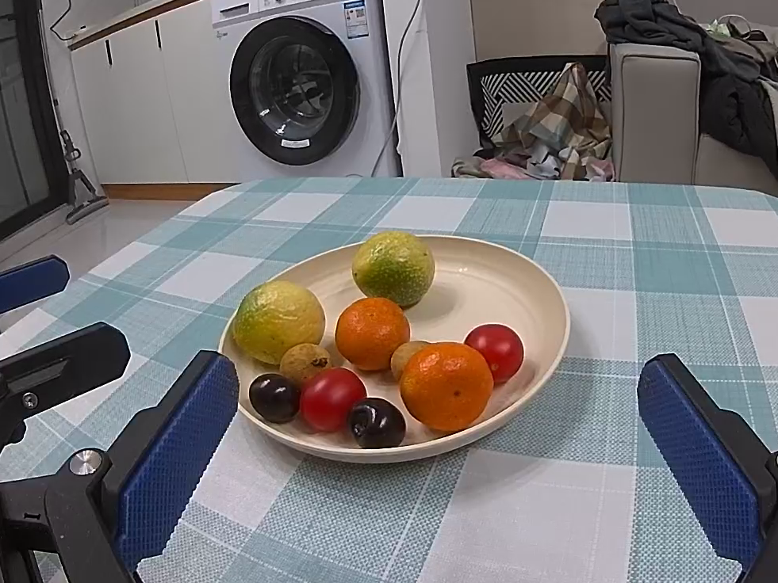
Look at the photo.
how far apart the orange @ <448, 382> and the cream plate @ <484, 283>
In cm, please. 12.8 cm.
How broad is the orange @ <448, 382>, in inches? 1.6 in.
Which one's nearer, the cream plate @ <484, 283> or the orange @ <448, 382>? The orange.
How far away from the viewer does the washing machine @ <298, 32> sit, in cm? 130.4 cm.
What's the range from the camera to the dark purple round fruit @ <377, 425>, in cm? 19.4 cm.
